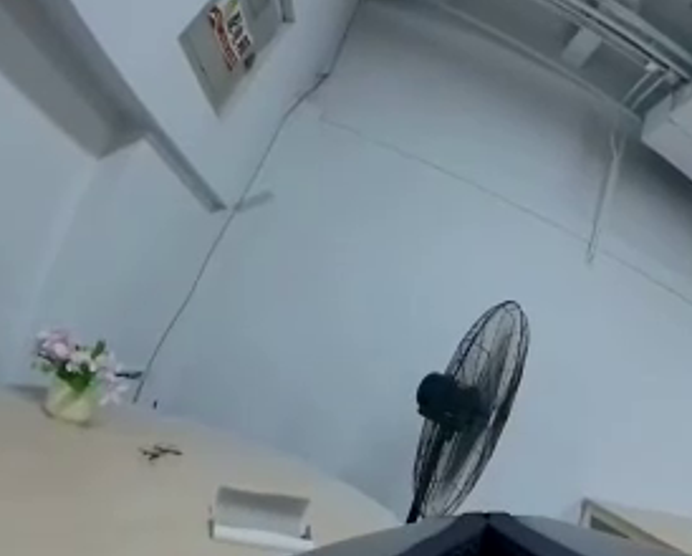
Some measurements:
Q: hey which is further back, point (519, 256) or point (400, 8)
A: point (400, 8)
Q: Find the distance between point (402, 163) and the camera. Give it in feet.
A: 6.6 feet
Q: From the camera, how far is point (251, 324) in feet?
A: 6.2 feet
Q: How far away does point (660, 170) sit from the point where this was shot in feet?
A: 6.2 feet
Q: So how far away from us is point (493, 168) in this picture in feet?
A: 6.5 feet
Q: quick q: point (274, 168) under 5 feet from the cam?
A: no
